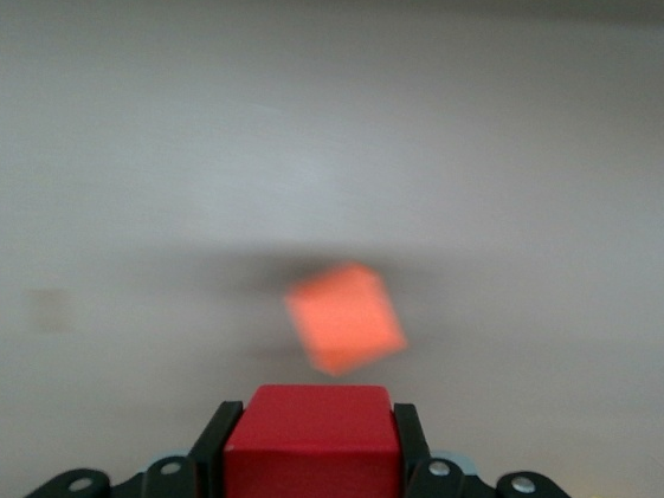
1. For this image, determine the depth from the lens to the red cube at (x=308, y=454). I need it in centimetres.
roughly 12.1 cm
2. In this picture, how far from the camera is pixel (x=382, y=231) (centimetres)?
roughly 31.7 cm
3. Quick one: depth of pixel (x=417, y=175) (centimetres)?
roughly 31.5 cm
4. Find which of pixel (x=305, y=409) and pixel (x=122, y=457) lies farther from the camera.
pixel (x=122, y=457)
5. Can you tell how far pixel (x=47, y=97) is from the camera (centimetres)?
roughly 29.8 cm
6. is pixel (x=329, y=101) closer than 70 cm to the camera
yes
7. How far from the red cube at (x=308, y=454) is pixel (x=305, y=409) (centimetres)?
roughly 2.4 cm
